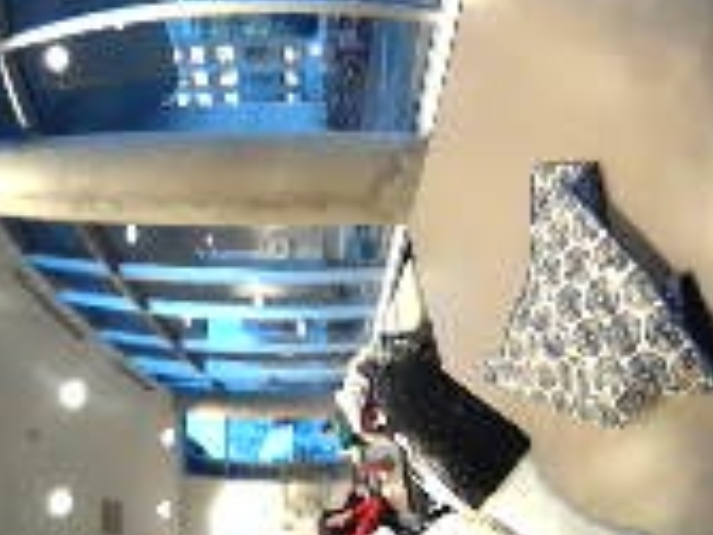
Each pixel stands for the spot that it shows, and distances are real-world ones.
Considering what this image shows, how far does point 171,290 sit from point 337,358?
2869 millimetres

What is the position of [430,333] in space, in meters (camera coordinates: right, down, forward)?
(0.422, 0.394, 1.874)

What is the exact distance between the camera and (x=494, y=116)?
46.6 cm

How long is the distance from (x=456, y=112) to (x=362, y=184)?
1117 millimetres

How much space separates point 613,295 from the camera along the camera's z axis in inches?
9.38

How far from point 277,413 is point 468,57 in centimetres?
641.5

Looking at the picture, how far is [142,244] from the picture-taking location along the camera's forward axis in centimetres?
342.8

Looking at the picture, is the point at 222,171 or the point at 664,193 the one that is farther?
the point at 222,171

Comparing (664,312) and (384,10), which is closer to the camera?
(664,312)

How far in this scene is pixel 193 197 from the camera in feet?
5.462

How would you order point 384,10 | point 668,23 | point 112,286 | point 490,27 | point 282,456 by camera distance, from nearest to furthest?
point 668,23, point 490,27, point 384,10, point 112,286, point 282,456

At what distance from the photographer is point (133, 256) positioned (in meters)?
3.446

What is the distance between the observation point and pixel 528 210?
412mm

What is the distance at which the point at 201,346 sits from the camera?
480.1cm

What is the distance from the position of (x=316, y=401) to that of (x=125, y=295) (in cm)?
380.6

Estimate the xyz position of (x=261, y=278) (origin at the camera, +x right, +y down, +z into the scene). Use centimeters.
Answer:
(-103.7, 14.0, 352.4)

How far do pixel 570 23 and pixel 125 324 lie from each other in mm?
5676

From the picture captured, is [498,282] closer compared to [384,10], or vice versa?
[498,282]

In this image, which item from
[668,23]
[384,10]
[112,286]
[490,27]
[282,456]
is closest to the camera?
[668,23]

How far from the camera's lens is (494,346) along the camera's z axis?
54.8cm

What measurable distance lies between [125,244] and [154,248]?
1.319 feet

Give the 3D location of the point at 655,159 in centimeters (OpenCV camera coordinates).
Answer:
(26.1, -7.8, 19.7)

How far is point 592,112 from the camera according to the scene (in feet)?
0.853
